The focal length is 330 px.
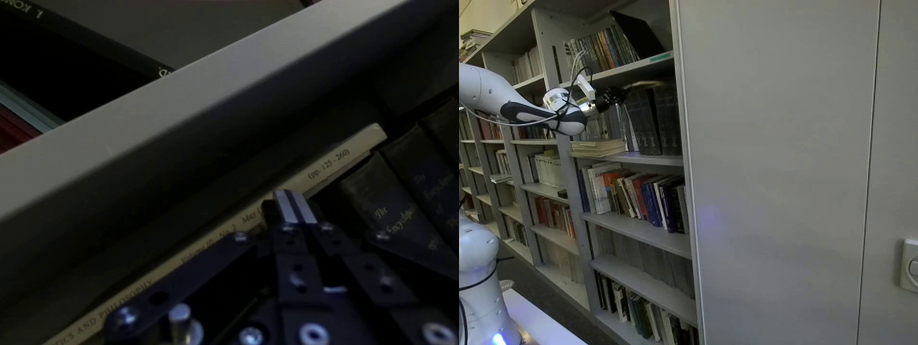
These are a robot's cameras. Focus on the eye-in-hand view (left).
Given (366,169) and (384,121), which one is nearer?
(366,169)

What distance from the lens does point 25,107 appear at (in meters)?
0.256

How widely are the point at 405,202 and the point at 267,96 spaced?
14.1 centimetres

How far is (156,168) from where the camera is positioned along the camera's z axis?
0.192 m

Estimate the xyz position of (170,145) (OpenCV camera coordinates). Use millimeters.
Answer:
(-30, -14, 165)

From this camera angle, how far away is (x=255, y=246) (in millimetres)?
119

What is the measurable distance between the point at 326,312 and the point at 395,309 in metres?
0.017

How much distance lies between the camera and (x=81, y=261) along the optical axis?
38.2 centimetres

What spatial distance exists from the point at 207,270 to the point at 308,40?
0.133 meters

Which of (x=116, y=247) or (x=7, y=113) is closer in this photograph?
(x=7, y=113)

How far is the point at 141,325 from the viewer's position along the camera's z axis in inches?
3.16

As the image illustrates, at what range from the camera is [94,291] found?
394 mm

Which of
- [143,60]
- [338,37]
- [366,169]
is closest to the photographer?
[338,37]

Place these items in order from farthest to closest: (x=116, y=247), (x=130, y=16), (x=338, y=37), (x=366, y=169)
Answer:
1. (x=130, y=16)
2. (x=116, y=247)
3. (x=366, y=169)
4. (x=338, y=37)

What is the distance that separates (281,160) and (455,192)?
0.244 m

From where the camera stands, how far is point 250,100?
7.11 inches

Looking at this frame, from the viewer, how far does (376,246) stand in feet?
0.377

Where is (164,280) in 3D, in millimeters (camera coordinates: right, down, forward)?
(-20, 32, 98)

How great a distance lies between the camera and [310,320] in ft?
0.243

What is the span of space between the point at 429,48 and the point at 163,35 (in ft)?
1.195

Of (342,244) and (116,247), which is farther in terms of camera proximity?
(116,247)

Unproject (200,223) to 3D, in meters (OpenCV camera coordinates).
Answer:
(-0.039, 0.069, 0.442)

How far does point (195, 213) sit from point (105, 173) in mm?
304
